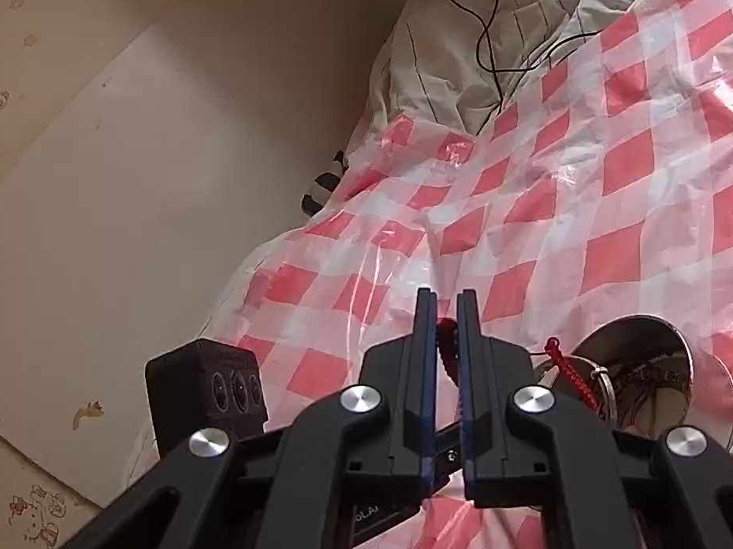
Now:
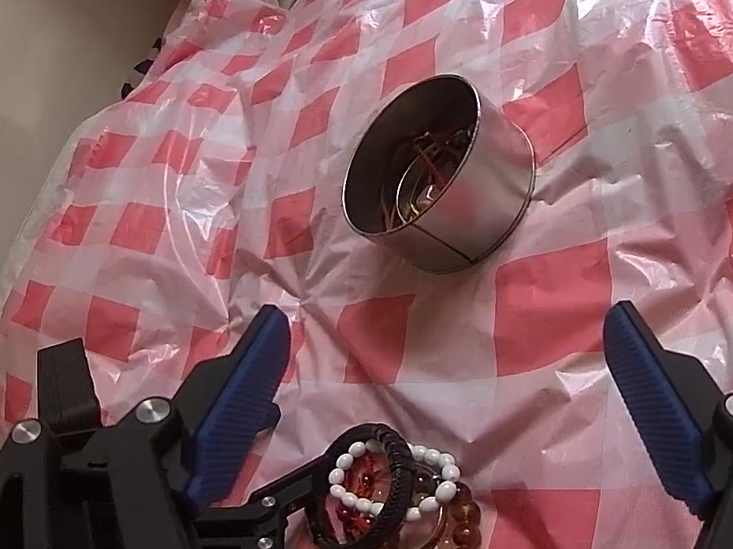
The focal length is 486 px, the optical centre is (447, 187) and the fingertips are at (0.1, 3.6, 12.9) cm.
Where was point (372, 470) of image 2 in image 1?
out of view
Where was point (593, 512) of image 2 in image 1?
out of view
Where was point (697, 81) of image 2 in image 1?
out of view
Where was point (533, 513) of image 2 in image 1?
out of view
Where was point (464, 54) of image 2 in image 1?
[672, 254]
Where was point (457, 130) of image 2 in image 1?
[656, 355]
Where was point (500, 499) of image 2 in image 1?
out of view
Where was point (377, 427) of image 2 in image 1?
out of view
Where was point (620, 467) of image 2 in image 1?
out of view
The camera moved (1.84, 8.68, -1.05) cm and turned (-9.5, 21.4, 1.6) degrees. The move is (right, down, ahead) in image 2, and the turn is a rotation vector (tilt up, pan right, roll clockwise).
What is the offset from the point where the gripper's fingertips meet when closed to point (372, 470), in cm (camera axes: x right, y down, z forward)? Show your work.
Same point in image 1: out of view, so can't triangulate
Depth ≈ 21.1 cm
Right of the camera ≈ -3.8 cm
Down from the camera ≈ 14.1 cm
From the fingertips = (right, down, depth) - fingertips = (-3.8, 14.1, 21.1) - (0.1, 3.6, 12.9) = (-3.9, 10.5, 8.2) cm
Between the fingers? no
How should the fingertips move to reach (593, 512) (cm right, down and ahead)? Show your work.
Same point in image 1: out of view, so can't triangulate
Depth ≈ 13.0 cm
Right of the camera ≈ 4.9 cm
Down from the camera ≈ 10.8 cm
From the fingertips = (right, down, depth) - fingertips = (4.9, 10.8, 13.0) - (0.1, 3.6, 12.9) = (4.8, 7.2, 0.1) cm
Between the fingers? no
